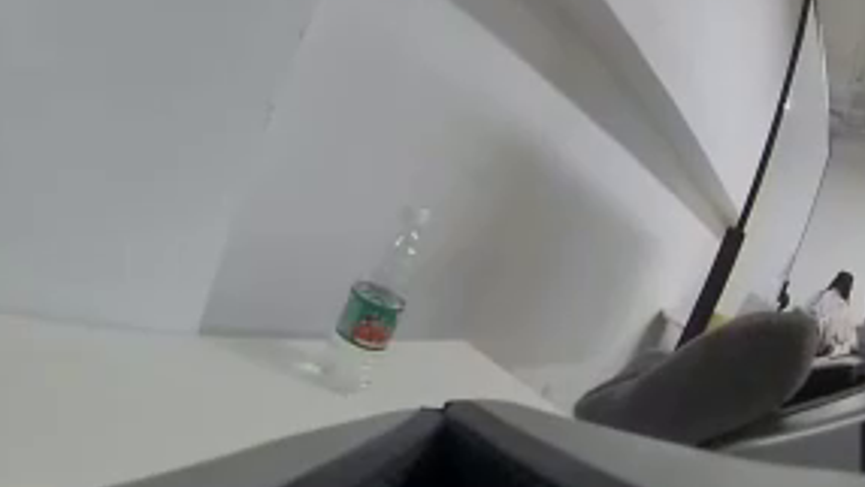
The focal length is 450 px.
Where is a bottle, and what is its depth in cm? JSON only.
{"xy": [379, 297], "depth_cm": 48.1}
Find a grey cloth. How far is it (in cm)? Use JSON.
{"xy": [730, 379], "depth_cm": 11.4}
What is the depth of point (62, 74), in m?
0.320
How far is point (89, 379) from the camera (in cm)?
33.6
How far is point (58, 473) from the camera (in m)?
0.236
